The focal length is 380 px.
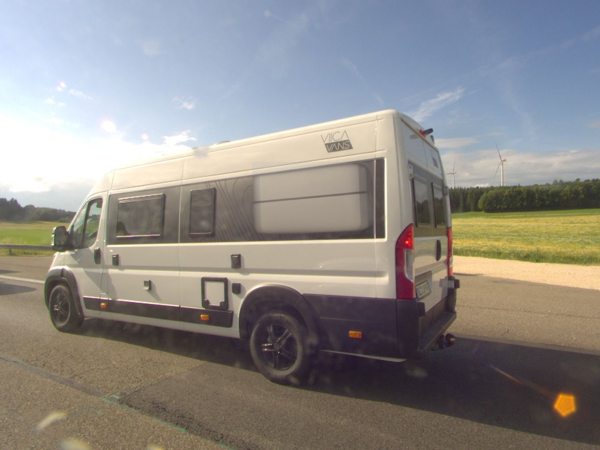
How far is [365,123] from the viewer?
3.44 metres

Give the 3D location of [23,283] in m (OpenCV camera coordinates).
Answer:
(-8.11, 1.66, 11.00)

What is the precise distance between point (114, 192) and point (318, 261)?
331 centimetres

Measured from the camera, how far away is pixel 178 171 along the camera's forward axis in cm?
461

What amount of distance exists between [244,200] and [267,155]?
506mm

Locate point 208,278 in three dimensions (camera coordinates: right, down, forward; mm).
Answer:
(-1027, 581, 4248)

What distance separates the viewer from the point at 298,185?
3744 mm

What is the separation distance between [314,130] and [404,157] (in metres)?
0.95

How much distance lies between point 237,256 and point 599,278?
1395cm

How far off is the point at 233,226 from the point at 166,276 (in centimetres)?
118

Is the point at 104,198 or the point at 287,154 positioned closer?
the point at 287,154

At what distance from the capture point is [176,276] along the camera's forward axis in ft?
14.7

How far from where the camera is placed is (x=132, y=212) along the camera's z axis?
5578 millimetres

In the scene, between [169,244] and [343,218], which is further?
[169,244]

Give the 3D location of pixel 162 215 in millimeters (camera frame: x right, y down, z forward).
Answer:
(-1715, -114, 4713)

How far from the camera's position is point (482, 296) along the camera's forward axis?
9.00 metres

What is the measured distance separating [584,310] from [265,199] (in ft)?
23.6

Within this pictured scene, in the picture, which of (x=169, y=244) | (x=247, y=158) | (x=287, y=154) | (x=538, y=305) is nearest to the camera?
(x=287, y=154)

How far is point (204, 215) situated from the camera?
435 centimetres

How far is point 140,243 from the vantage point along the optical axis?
193 inches

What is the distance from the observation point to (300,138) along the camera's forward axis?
3780 millimetres

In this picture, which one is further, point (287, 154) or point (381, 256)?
point (287, 154)

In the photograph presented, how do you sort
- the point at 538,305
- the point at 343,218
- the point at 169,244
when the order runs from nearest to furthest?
the point at 343,218 → the point at 169,244 → the point at 538,305
